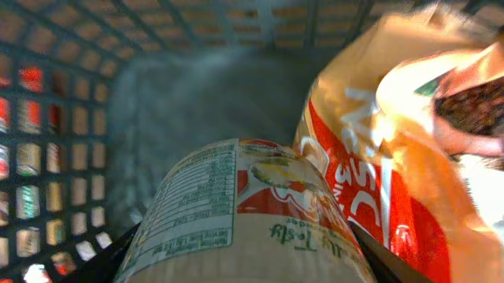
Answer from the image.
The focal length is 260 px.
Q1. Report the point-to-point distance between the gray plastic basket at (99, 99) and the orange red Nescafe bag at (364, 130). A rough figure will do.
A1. Approx. 262 millimetres

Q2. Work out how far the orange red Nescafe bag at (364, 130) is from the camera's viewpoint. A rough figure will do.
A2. Approx. 145 millimetres

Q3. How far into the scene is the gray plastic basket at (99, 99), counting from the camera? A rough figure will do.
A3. Approx. 272 millimetres

